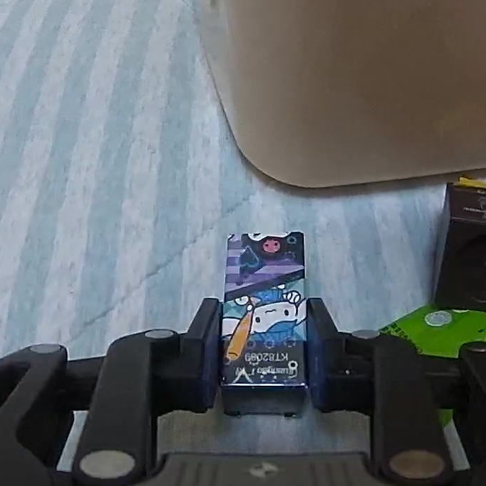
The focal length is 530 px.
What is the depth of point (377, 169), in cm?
19.9
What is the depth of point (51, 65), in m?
0.240
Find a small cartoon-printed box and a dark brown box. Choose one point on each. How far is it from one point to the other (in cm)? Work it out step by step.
Small cartoon-printed box: at (266, 289), depth ≈ 14.3 cm
Dark brown box: at (482, 247), depth ≈ 15.7 cm
Difference in the image plane ≈ 6.9 cm
Depth difference = 15.7 - 14.3 = 1.4 cm
Straight-line distance = √(difference in the image plane² + depth difference²) = √(6.9² + 1.4²) = 7.0 cm
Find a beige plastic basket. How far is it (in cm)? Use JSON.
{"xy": [440, 22], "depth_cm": 13.9}
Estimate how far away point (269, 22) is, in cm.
14.7
